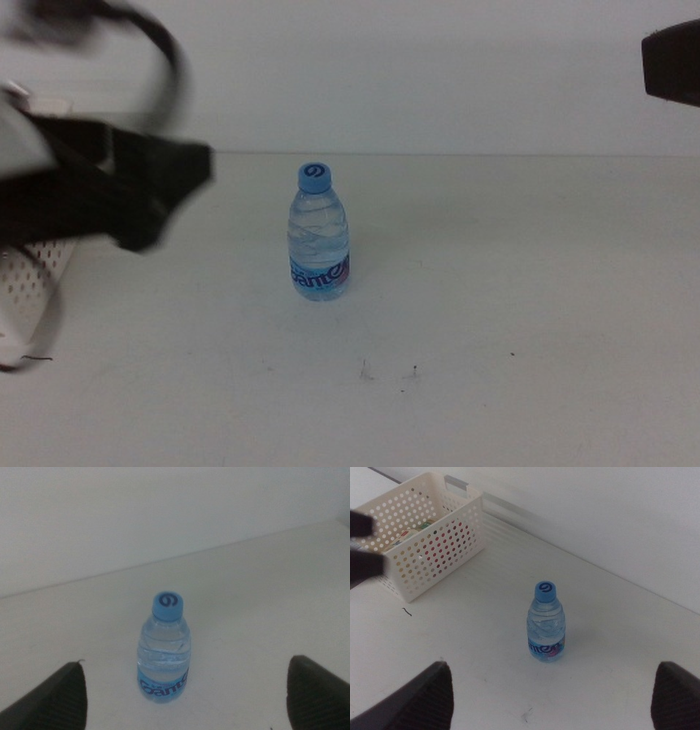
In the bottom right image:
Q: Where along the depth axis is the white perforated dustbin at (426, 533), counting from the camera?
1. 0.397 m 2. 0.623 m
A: 2
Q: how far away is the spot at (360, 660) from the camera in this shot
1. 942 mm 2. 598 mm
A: 2
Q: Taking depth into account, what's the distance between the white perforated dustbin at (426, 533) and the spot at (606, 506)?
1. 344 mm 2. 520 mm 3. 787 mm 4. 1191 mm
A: 1
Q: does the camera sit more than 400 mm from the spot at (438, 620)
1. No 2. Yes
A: 2
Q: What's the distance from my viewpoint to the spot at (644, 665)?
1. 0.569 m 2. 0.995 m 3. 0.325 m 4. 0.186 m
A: 1
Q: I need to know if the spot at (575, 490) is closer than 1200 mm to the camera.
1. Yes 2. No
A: 1
